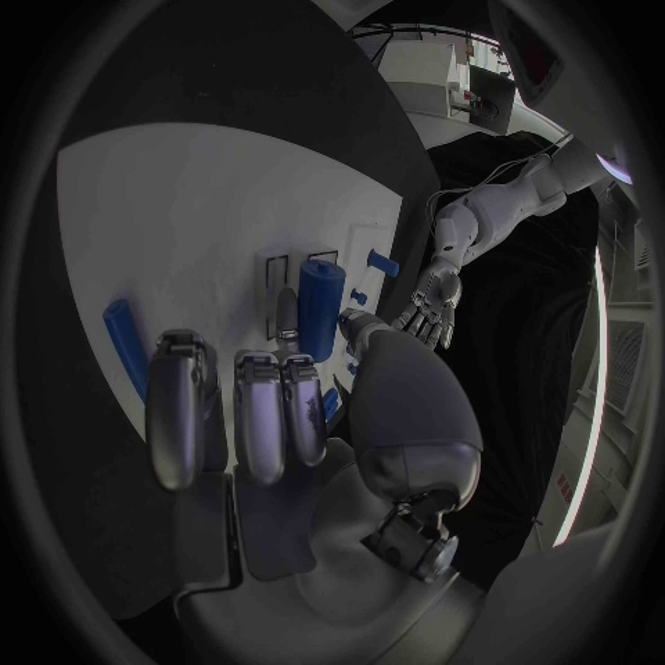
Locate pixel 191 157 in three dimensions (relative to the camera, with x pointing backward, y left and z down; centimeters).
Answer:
(-6.7, 7.3, -7.5)

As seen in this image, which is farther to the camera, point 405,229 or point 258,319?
point 405,229

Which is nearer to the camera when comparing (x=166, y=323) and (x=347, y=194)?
(x=166, y=323)

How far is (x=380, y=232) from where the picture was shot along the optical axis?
0.265 meters

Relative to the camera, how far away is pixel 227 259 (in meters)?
0.111

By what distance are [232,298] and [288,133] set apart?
4.14 inches

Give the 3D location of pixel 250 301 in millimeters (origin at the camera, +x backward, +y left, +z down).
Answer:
(-139, 61, -19)

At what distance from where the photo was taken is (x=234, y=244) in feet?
0.363

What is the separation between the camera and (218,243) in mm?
101

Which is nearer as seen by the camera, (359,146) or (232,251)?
(232,251)

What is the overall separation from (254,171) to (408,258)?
44.5 centimetres

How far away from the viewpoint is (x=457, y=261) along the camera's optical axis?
0.319 metres

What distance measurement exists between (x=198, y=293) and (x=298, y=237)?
8.8 cm

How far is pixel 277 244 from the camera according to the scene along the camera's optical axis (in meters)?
0.138

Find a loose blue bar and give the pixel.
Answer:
[122, 342]

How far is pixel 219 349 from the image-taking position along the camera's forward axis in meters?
0.131

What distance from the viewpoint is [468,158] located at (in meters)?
0.841

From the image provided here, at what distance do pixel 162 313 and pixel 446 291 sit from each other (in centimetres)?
39.1
